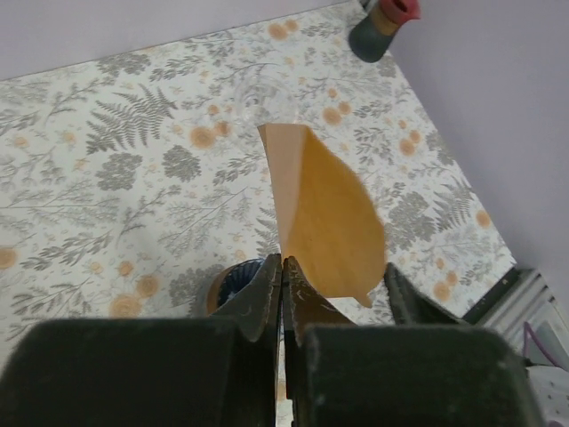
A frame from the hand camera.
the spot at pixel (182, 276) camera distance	507 mm.
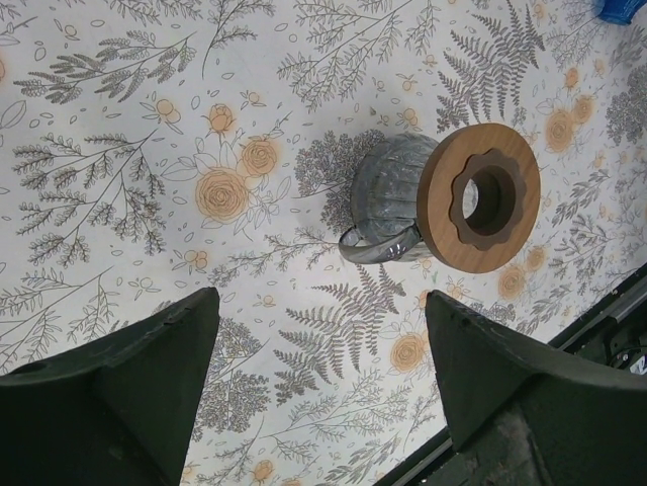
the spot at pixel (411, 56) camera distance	340 mm.
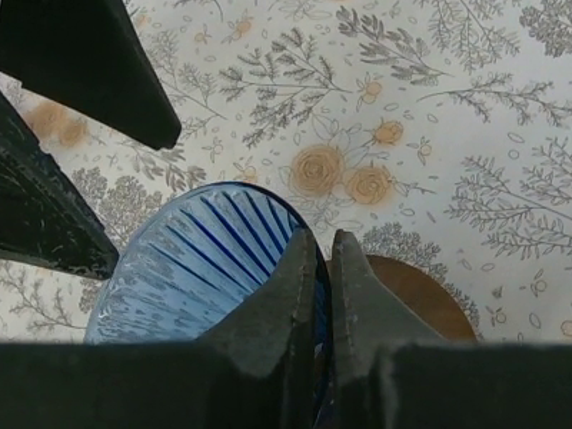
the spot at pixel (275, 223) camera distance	173 mm.
